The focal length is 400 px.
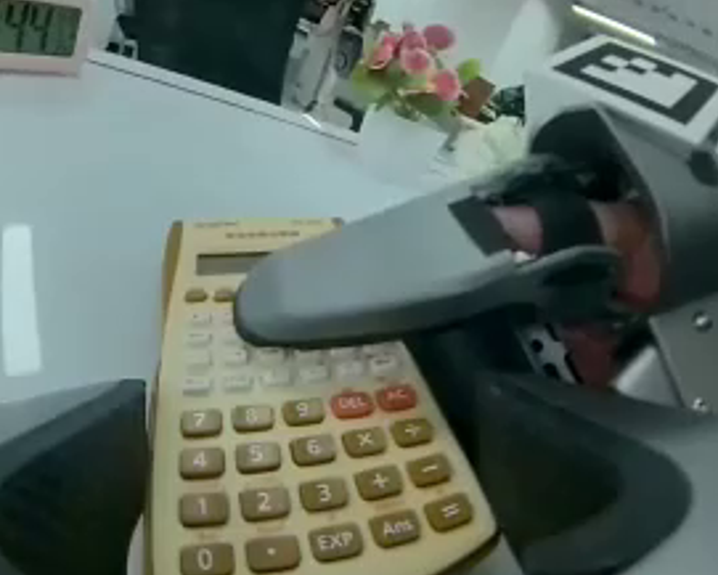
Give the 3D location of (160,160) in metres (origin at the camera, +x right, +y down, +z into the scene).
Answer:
(-0.132, -0.081, 0.235)

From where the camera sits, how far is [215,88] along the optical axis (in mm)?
387

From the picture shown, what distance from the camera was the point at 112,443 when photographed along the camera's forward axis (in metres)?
0.07

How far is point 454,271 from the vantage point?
0.329 ft

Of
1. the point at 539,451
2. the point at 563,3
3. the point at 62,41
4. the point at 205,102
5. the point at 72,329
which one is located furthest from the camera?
the point at 563,3

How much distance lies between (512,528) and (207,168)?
0.848 feet

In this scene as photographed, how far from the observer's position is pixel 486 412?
0.283ft

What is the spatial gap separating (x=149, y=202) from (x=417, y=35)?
0.918 ft

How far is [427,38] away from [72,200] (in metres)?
0.32

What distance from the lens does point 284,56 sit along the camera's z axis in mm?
870

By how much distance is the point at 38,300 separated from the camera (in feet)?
0.41

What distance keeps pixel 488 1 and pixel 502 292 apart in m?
5.46

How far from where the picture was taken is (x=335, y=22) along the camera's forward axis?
2.90m

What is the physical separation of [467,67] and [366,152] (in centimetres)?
12.8

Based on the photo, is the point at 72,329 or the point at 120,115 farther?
the point at 120,115

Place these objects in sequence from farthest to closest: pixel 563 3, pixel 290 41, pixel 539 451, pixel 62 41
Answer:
pixel 563 3, pixel 290 41, pixel 62 41, pixel 539 451

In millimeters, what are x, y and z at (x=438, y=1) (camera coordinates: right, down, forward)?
(1116, -3597, 4249)

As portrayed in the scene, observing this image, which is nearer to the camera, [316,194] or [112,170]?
[112,170]

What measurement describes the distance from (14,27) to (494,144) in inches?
17.60

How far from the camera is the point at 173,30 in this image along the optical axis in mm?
625

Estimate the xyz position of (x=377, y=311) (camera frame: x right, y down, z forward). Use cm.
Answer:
(0.5, 0.6, 10.2)

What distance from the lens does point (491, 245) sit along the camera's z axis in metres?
0.10

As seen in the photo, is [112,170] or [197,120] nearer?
[112,170]
